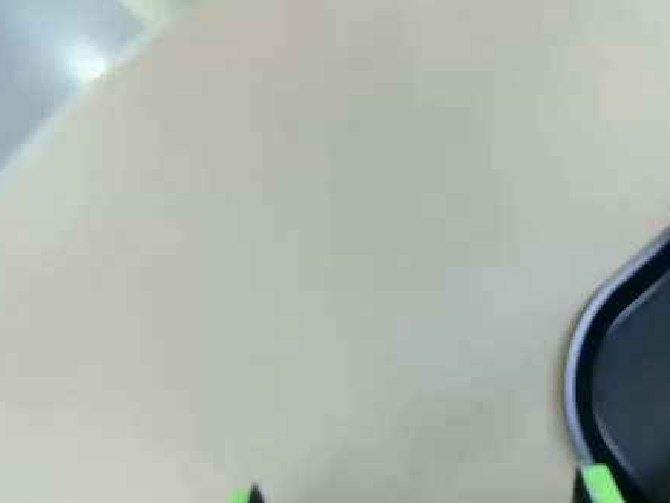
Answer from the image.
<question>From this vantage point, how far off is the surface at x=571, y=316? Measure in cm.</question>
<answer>22.8 centimeters</answer>
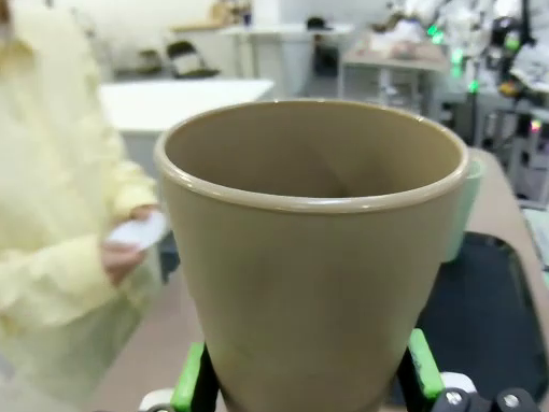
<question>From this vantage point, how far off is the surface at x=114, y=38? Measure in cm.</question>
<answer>492.6 centimeters</answer>
